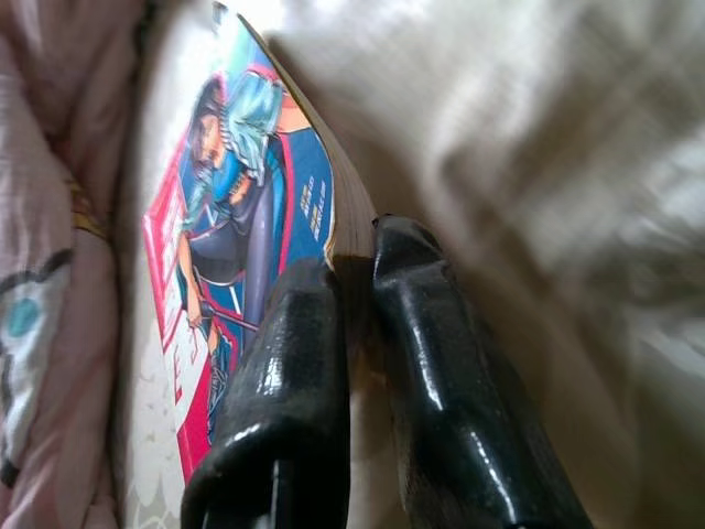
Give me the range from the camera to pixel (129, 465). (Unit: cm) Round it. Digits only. 28
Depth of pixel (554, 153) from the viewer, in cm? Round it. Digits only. 11
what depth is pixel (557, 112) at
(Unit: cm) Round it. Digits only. 11
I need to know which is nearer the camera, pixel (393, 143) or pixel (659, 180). pixel (659, 180)
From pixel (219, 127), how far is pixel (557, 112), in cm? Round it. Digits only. 15
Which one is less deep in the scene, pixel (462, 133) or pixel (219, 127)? pixel (462, 133)
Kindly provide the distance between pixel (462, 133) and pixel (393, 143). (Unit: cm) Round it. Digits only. 3
